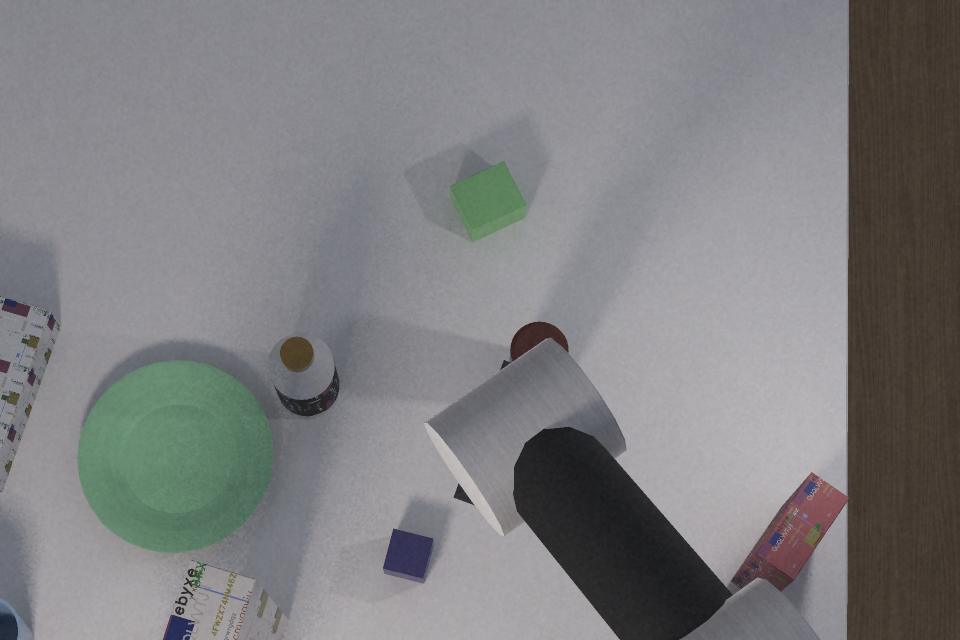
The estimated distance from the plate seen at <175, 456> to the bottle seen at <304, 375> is 0.19m.
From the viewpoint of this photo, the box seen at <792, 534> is 1.84m away.
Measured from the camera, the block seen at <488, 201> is 2.06m away.
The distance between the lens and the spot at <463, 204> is 2.06m.
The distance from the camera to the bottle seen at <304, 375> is 1.93m.
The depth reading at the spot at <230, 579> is 1.71m.
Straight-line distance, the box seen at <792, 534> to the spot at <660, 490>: 0.22m.
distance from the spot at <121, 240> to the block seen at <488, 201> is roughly 0.36m
